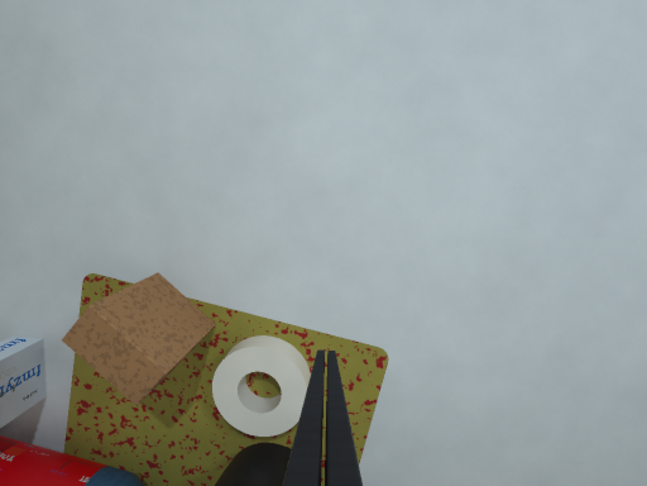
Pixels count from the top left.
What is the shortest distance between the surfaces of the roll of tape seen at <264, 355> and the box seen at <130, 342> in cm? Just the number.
2.1

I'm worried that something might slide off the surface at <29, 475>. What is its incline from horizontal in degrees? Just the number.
74

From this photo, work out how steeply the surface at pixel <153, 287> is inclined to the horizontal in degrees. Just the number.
90

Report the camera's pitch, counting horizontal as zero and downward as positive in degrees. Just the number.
79

